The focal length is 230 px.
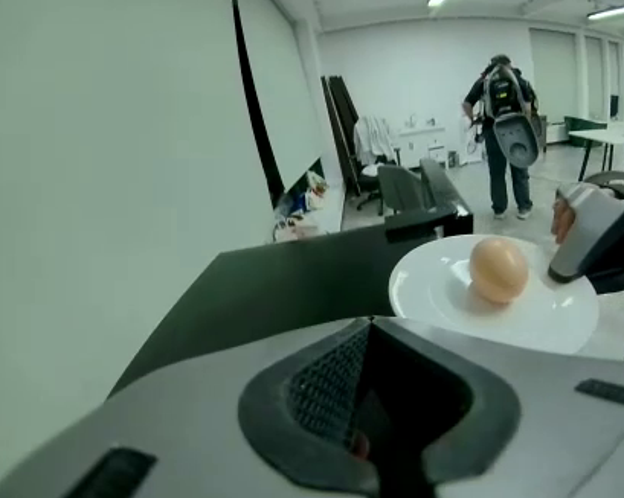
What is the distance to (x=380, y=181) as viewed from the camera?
1.63m

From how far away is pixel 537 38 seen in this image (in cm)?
185.7

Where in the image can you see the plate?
(432, 293)

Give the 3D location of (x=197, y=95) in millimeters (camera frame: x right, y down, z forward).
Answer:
(-534, -635, 858)

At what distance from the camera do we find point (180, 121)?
783 millimetres

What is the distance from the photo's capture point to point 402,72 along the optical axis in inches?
114.15

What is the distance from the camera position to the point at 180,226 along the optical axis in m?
0.79

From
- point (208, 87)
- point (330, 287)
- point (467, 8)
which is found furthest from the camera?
point (467, 8)

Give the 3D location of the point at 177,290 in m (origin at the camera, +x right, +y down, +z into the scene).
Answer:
(-0.432, 0.140, 0.737)

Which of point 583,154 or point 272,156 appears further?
point 583,154

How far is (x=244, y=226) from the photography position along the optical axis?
1236mm

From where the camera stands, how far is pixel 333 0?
2.08 meters

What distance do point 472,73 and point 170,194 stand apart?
462.3cm

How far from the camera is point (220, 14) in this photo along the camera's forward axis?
0.90 m

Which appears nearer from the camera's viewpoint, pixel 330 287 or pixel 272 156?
pixel 330 287

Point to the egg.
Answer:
(501, 270)

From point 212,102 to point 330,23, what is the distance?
332.9cm

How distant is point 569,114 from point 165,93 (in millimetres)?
6490

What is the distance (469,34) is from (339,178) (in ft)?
11.58
